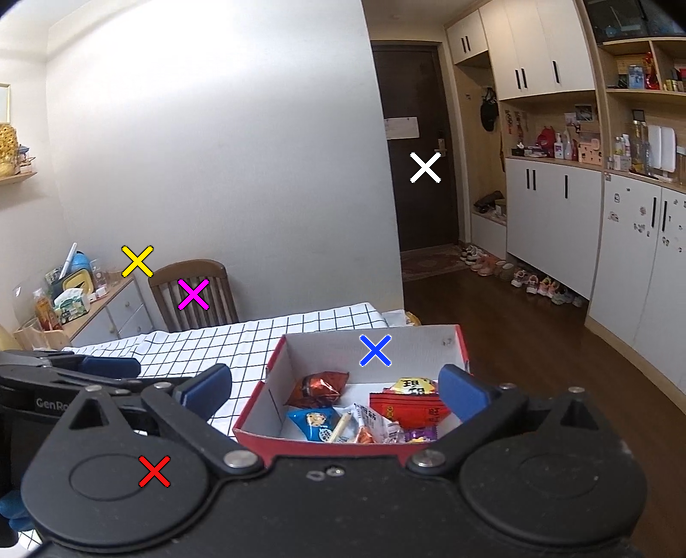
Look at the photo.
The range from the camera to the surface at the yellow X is 4.2 ft.
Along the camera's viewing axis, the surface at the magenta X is 4.5 ft out.
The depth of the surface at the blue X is 1.6 ft.
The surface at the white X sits 9.2 ft from the camera.
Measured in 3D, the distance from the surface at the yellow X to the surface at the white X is 8.3 ft.
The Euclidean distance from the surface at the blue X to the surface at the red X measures 1.5 ft.
